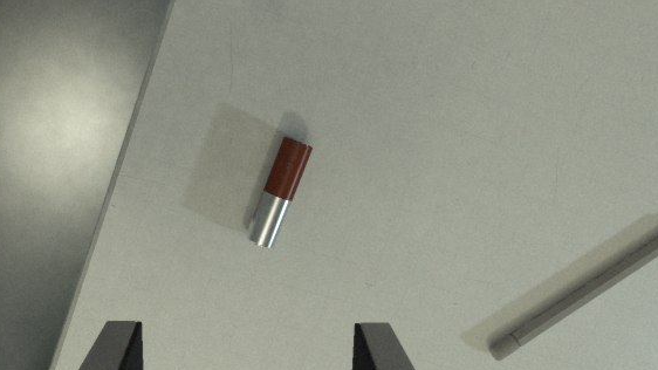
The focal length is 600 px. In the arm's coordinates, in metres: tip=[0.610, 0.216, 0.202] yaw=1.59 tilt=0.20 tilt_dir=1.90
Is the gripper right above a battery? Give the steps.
Battery: pixel (279, 192)
Going straight down, the gripper lands at: (203, 239)
Offset right in the picture ≈ 0.033 m
Offset up in the picture ≈ 0.024 m
Picture right, in the arm's axes = (cos(yaw), sin(yaw)) = (cos(1.59), sin(1.59)) = (-0.019, 1.000)
Picture up, in the arm's axes = (-sin(yaw), cos(yaw)) = (-1.000, -0.019)
Move = offset right · picture right + offset up · picture up = 0.033 · (-0.019, 1.000) + 0.024 · (-1.000, -0.019) = (-0.025, 0.033) m
Target = tip + move = (0.610, 0.216) + (-0.025, 0.033) = (0.585, 0.249) m
Distance to move = √((-0.025)² + 0.033²) = 0.041 m
Lined up (within 0.02 m)? 0.041 ≥ 0.02, so no
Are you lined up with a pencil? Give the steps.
Pencil: pixel (590, 290)
Going straight down, the gripper lands at: (203, 239)
Offset right in the picture ≈ 0.207 m
Offset up in the picture ≈ -0.036 m
Picture right, in the arm's axes = (cos(yaw), sin(yaw)) = (cos(1.59), sin(1.59)) = (-0.019, 1.000)
Picture up, in the arm's axes = (-sin(yaw), cos(yaw)) = (-1.000, -0.019)
Move = offset right · picture right + offset up · picture up = 0.207 · (-0.019, 1.000) + (-0.036) · (-1.000, -0.019) = (0.032, 0.208) m
Target = tip + move = (0.610, 0.216) + (0.032, 0.208) = (0.642, 0.424) m
Distance to move = √(0.032² + 0.208²) = 0.210 m
Lined up (within 0.02 m)? 0.210 ≥ 0.02, so no
